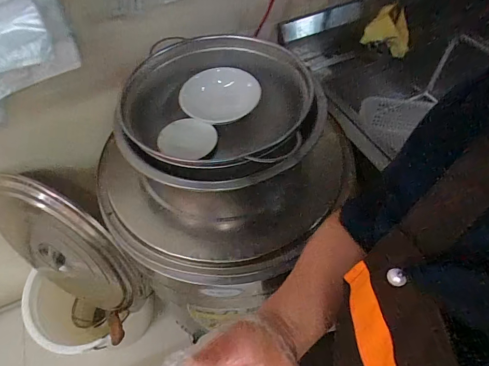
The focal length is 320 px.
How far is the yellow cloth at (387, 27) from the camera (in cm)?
85.8
